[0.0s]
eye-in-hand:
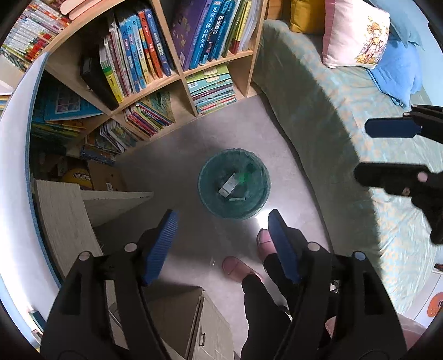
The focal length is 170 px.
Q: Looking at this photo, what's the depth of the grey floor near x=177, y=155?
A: roughly 85.4 centimetres
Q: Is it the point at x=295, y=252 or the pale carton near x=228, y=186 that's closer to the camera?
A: the point at x=295, y=252
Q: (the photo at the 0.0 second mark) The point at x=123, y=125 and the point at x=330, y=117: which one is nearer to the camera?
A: the point at x=330, y=117
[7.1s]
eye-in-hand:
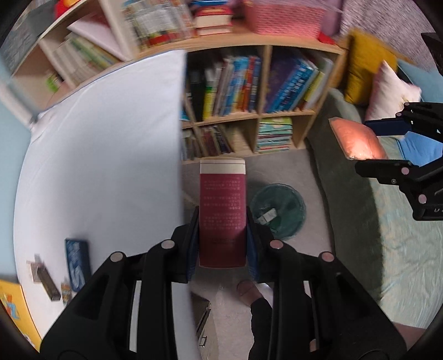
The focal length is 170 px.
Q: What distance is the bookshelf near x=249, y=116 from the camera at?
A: roughly 71.3 centimetres
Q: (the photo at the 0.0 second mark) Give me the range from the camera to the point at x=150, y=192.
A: roughly 79.6 centimetres
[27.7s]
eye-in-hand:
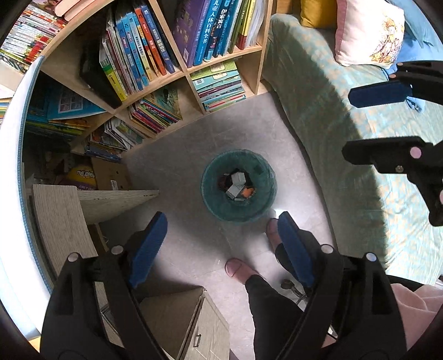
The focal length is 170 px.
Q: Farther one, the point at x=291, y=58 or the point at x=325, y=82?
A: the point at x=291, y=58
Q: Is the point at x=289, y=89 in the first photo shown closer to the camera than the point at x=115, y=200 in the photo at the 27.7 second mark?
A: no
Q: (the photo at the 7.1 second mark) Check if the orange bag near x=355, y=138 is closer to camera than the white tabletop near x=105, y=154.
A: yes
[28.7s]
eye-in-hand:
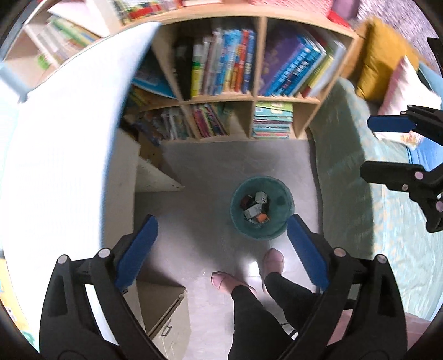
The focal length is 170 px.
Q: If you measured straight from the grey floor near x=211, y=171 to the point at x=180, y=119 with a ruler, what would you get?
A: roughly 32.8 centimetres
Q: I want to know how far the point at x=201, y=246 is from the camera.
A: roughly 82.9 centimetres
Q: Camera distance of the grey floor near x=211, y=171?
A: roughly 93.2 centimetres
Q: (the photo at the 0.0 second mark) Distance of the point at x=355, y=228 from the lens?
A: roughly 51.7 centimetres
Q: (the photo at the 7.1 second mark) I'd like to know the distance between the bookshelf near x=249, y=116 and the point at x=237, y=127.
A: roughly 41.3 centimetres
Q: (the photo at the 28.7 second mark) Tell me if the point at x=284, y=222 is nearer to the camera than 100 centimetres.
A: yes
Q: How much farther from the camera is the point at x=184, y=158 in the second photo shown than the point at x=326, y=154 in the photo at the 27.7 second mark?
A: 41.8 centimetres
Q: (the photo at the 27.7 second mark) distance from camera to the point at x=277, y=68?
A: roughly 61.1 centimetres
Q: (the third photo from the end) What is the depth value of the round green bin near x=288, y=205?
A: roughly 76.9 centimetres
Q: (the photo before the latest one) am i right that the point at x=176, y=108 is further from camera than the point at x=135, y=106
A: yes
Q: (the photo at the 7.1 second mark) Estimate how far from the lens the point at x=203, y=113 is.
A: roughly 68.3 centimetres
